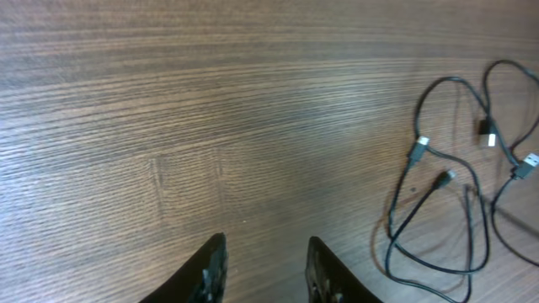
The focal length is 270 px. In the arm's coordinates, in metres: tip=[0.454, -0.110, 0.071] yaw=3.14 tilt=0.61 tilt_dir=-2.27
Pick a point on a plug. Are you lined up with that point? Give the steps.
Plug: at (487, 130)
Where the gripper would land if it went straight down: (212, 205)
Gap right in the picture ≈ 0.298 m
Gap up in the picture ≈ 0.061 m
Picture right, in the arm's axes = (cos(yaw), sin(yaw)) = (cos(3.14), sin(3.14)) = (-1.000, 0.002)
Picture up, in the arm's axes = (-sin(yaw), cos(yaw)) = (-0.002, -1.000)
Move = gap right × picture right + gap up × picture up = 0.298 × (-1.000, 0.002) + 0.061 × (-0.002, -1.000) = (-0.298, -0.060) m
Target = tip + move = (0.454, -0.110) + (-0.298, -0.060) = (0.156, -0.170) m
Distance to move = √((-0.298)² + (-0.060)²) = 0.304 m
Lined up (within 0.02 m)? 0.304 ≥ 0.02, so no
